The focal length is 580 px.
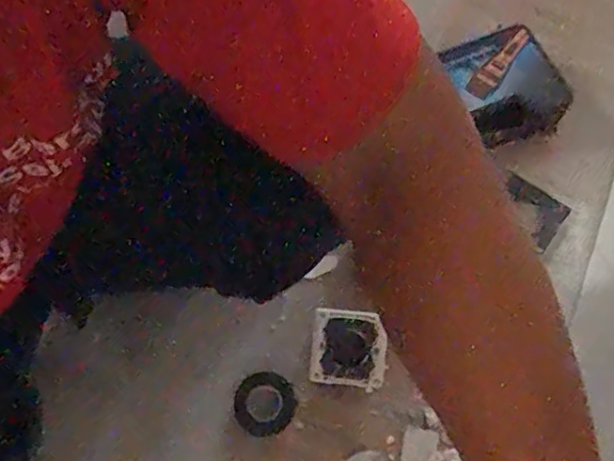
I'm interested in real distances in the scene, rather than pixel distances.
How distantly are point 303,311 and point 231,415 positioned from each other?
0.463 feet

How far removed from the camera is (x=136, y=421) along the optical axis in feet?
2.133

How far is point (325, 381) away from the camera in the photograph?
2.130ft

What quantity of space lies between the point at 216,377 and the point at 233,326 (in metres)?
0.060

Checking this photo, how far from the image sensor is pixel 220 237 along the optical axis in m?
0.395

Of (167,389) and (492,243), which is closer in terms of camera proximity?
(492,243)

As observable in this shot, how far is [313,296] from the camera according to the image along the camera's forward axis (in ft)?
2.114

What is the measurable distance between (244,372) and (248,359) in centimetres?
1.4

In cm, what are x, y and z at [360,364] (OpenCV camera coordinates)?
(5.9, 14.8, 64.4)

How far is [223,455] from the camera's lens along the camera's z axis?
64.2 cm

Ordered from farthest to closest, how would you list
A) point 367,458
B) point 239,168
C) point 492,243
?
point 367,458 > point 239,168 > point 492,243

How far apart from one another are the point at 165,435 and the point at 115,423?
0.057m

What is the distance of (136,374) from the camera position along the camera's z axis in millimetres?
658

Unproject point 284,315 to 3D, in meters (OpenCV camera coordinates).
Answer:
(-0.025, 0.096, 0.655)

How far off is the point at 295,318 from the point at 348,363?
0.251ft

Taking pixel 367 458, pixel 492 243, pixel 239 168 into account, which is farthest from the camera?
pixel 367 458

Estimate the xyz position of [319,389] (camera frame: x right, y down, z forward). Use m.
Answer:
(0.014, 0.177, 0.649)

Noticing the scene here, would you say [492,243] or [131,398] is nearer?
[492,243]

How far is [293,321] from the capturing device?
2.146 ft

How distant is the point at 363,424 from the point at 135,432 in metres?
0.252

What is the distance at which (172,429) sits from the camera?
65.1cm

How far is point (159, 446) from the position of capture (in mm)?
646

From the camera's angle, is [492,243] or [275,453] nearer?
[492,243]
